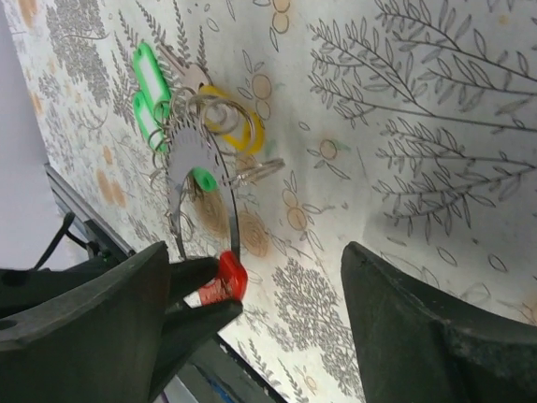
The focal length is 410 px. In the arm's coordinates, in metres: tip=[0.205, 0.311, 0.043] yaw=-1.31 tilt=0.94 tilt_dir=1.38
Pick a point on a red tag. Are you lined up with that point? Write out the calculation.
Red tag: at (227, 287)
Where the gripper would land if it went straight down: (326, 215)
Error right in the picture ~ -0.014 m
Error up in the picture ~ -0.025 m
Picture right, in the arm's axes = (cos(yaw), sin(yaw)) = (cos(-1.31), sin(-1.31)) = (0.258, -0.966)
Picture up, in the arm's axes = (-sin(yaw), cos(yaw)) = (0.966, 0.258)
Move = error right * picture right + error up * picture up = -0.014 * (0.258, -0.966) + (-0.025) * (0.966, 0.258) = (-0.028, 0.007) m
New position = tip + move = (0.205, 0.311) + (-0.028, 0.007) = (0.177, 0.318) m
Length of the move = sqrt((-0.028)**2 + 0.007**2) = 0.029 m
Lined up (within 0.02 m)? 0.029 >= 0.02, so no
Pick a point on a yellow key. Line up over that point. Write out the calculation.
Yellow key: at (246, 145)
Where the gripper would land if it went straight down: (326, 215)
Error right in the picture ~ -0.050 m
Error up in the picture ~ 0.018 m
Picture right, in the arm's axes = (cos(yaw), sin(yaw)) = (cos(-1.31), sin(-1.31)) = (0.258, -0.966)
Picture up, in the arm's axes = (-sin(yaw), cos(yaw)) = (0.966, 0.258)
Move = error right * picture right + error up * picture up = -0.050 * (0.258, -0.966) + 0.018 * (0.966, 0.258) = (0.004, 0.053) m
New position = tip + move = (0.205, 0.311) + (0.004, 0.053) = (0.209, 0.364) m
Length of the move = sqrt(0.004**2 + 0.053**2) = 0.053 m
Lined up already (within 0.02 m)? 0.053 >= 0.02, so no
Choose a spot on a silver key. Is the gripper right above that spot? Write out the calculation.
Silver key: at (194, 79)
Where the gripper would land if it went straight down: (326, 215)
Error right in the picture ~ -0.097 m
Error up in the picture ~ 0.041 m
Picture right, in the arm's axes = (cos(yaw), sin(yaw)) = (cos(-1.31), sin(-1.31)) = (0.258, -0.966)
Picture up, in the arm's axes = (-sin(yaw), cos(yaw)) = (0.966, 0.258)
Move = error right * picture right + error up * picture up = -0.097 * (0.258, -0.966) + 0.041 * (0.966, 0.258) = (0.015, 0.104) m
New position = tip + move = (0.205, 0.311) + (0.015, 0.104) = (0.220, 0.415) m
Length of the move = sqrt(0.015**2 + 0.104**2) = 0.105 m
Lined up (within 0.02 m)? 0.105 >= 0.02, so no
